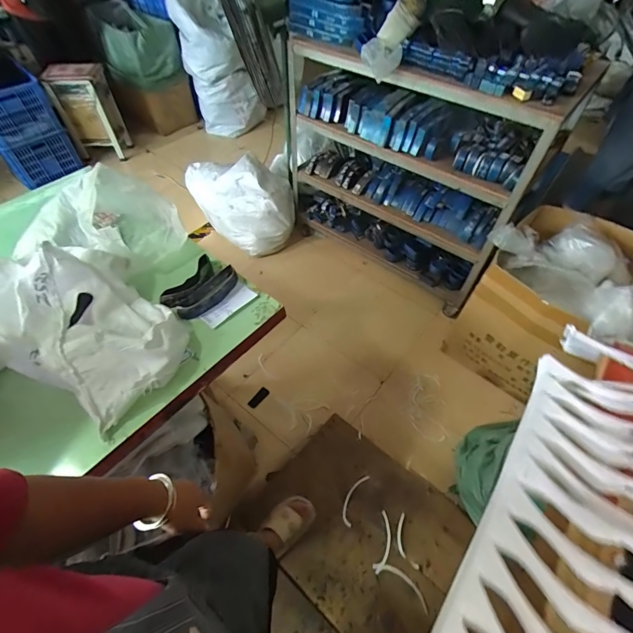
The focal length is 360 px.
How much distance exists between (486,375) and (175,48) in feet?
8.509

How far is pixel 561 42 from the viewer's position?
47.47 inches

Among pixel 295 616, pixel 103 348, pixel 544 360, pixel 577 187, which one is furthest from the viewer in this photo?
pixel 577 187

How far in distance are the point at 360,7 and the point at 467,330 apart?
1303 mm

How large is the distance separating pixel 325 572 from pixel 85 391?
0.897 m

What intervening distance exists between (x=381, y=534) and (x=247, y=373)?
2.754 feet

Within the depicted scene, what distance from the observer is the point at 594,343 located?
57.9cm

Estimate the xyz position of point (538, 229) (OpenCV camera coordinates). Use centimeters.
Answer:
(92.6, -36.4, 149.1)

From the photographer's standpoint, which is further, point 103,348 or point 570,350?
point 103,348

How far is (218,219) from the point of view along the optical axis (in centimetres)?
211.1

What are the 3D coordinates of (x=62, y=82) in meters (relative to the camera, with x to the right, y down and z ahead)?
(-1.260, -1.162, 1.778)

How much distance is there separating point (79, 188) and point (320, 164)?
4.056ft

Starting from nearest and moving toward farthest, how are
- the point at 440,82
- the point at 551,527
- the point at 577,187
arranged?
1. the point at 551,527
2. the point at 440,82
3. the point at 577,187

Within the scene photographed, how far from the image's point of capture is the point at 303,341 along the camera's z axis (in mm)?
1761

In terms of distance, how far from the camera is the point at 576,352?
2.037 feet

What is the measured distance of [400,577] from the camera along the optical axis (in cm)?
111.1

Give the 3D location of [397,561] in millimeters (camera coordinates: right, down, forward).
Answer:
(260, 784, 1146)

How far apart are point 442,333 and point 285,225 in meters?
1.046

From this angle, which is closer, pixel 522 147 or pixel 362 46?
pixel 362 46

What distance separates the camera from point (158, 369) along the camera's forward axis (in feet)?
2.570

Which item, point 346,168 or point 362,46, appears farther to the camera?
point 346,168

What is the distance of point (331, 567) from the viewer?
111.8 centimetres

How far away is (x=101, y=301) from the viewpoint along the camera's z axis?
2.841 ft
